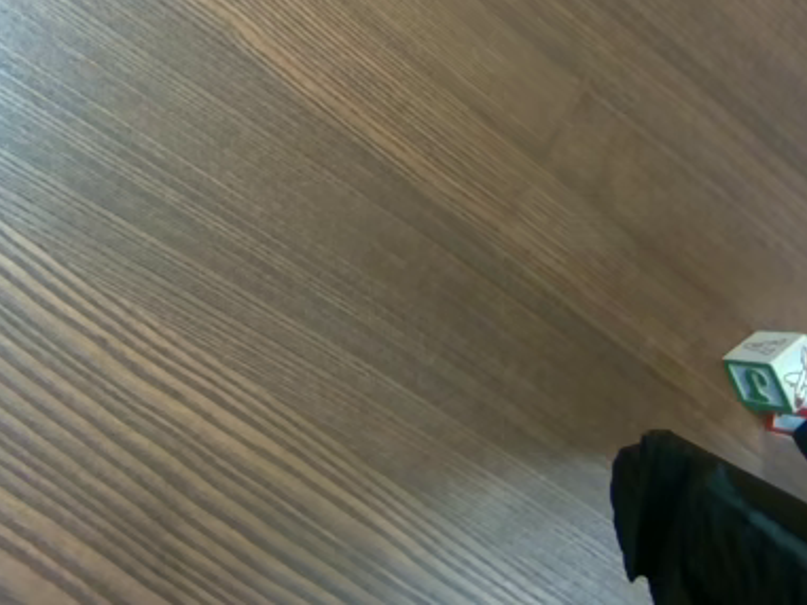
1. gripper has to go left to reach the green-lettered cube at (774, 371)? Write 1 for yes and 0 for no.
0
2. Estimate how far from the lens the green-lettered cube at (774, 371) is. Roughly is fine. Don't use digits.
Fourteen inches
